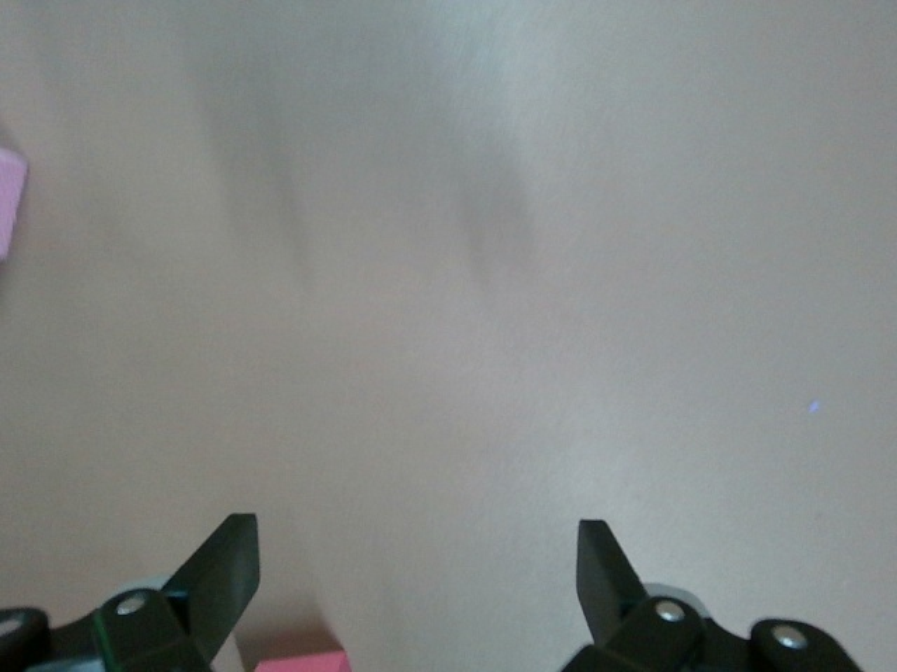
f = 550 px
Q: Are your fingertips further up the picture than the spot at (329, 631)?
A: Yes
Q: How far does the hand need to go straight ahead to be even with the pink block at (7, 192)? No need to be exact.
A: 157 mm
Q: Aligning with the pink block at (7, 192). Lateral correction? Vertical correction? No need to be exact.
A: Left 246 mm and up 135 mm
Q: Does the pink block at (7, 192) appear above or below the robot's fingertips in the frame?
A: Above
